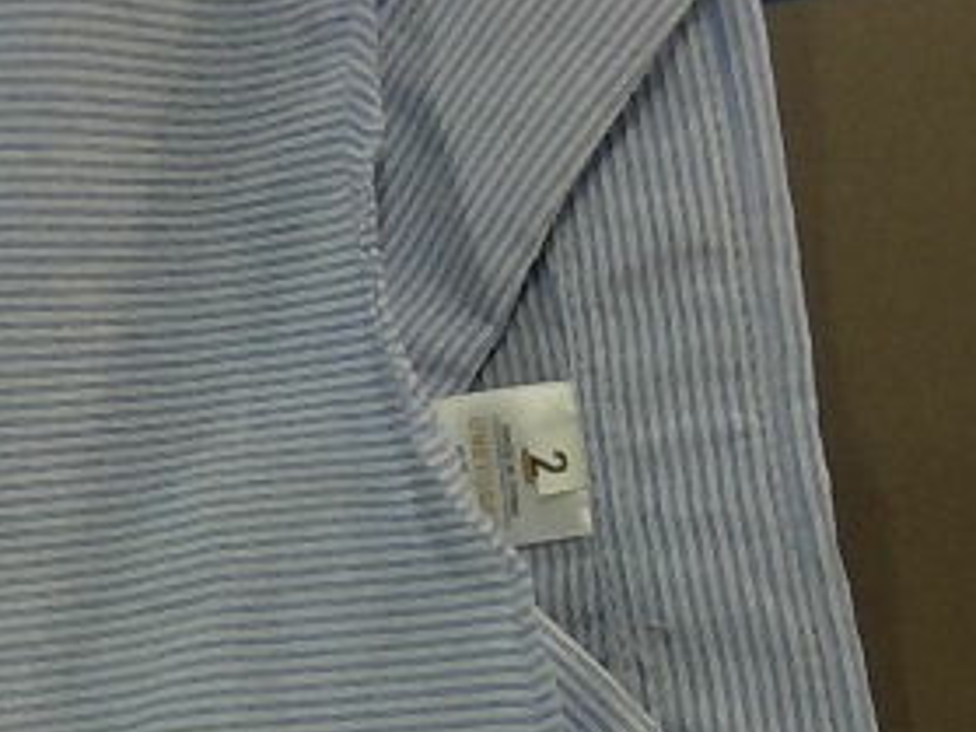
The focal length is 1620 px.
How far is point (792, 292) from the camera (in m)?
0.256
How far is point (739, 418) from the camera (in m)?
0.255
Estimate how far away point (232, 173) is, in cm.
27.8
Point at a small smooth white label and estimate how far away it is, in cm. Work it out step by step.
Position in the image: (522, 439)
Edge pixels: (504, 391), (527, 543)
Apparent size = √((527 - 504)² + (543 - 391)²) = 154 px
True size ≈ 2.5 cm
Depth = focal length · true size / apparent size = 1620 · 2.5 / 154 = 26.3 cm
